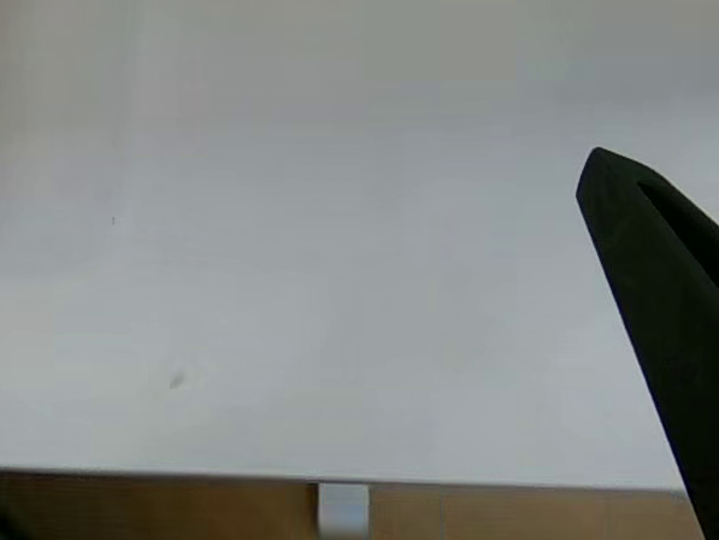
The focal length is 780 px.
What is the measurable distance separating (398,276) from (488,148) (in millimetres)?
72

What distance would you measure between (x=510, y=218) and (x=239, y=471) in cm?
14.8

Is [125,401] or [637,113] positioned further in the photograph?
[637,113]

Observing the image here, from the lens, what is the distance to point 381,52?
34.8cm

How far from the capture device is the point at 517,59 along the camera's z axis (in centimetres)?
36.0

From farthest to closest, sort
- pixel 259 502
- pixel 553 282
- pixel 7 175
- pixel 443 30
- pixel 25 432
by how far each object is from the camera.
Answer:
pixel 259 502 → pixel 443 30 → pixel 553 282 → pixel 7 175 → pixel 25 432

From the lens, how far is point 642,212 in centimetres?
11.4

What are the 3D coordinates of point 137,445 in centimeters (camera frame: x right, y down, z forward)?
(-7.8, 6.2, 27.0)

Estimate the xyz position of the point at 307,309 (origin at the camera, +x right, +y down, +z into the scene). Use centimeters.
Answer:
(-2.1, 1.5, 30.0)

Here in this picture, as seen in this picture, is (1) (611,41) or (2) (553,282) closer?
(2) (553,282)

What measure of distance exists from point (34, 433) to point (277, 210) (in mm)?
125

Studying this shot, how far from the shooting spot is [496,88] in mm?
353

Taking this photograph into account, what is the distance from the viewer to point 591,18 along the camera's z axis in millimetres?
376

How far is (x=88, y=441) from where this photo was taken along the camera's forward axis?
26.6cm

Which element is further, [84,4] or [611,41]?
[611,41]

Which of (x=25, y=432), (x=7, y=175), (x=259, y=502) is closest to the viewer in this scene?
(x=25, y=432)

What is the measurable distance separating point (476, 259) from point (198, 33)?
15.4cm

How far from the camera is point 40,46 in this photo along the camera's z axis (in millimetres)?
316

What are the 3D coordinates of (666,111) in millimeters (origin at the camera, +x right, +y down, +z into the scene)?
(131, -70, 365)

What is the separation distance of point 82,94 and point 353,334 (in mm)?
150

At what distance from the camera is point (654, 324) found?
0.11m

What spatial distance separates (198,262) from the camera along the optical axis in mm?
297

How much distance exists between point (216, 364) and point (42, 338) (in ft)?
0.21
